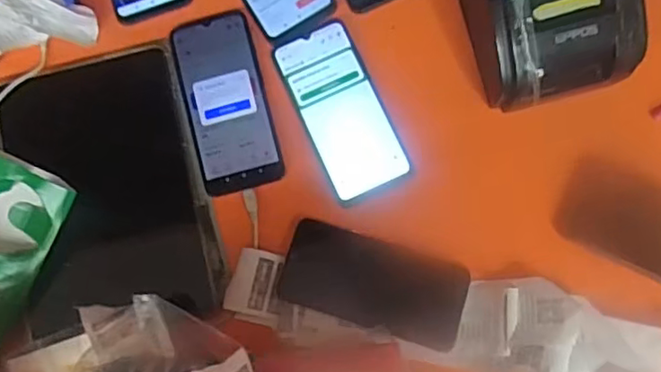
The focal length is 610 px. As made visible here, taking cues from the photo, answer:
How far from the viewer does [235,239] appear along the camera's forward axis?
546 mm

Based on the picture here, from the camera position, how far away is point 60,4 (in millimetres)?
550

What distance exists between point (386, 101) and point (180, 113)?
189mm

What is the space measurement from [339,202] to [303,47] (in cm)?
14.8

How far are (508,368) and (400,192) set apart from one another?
0.171m

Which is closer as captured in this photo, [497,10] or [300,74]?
[497,10]

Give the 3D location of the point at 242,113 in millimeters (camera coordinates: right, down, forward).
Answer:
(-81, -66, 556)

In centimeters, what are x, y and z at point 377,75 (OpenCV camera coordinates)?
(4.3, -10.0, 55.4)

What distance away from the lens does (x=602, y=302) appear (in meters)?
0.537

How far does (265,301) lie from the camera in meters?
0.526

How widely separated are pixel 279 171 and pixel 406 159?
0.115m

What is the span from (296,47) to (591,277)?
33.6 cm

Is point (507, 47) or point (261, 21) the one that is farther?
point (261, 21)

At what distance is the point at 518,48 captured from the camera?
49.1 centimetres

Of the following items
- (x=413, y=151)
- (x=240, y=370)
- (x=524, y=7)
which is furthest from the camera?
(x=413, y=151)

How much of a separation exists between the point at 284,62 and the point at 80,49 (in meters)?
0.196

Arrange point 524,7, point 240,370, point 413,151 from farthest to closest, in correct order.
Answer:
point 413,151, point 524,7, point 240,370

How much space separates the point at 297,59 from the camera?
1.836ft

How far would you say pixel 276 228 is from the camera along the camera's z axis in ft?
1.789

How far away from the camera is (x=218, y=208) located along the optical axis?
55.0 centimetres

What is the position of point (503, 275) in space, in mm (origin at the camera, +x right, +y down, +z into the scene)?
(153, 79, 536)

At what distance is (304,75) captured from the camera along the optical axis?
0.558 meters
